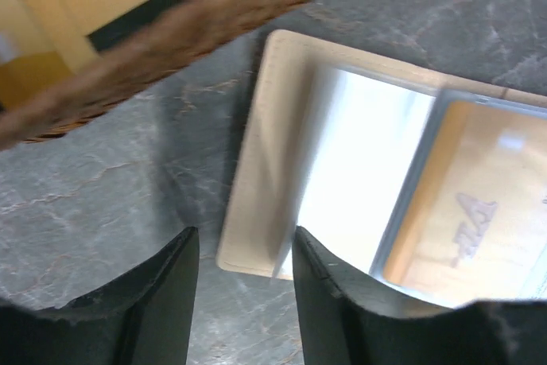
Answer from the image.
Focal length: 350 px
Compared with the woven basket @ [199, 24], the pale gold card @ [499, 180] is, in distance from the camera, farther.
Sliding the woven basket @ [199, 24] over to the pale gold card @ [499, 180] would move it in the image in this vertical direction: down.
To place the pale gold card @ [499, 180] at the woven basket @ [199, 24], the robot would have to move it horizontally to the left in the image.
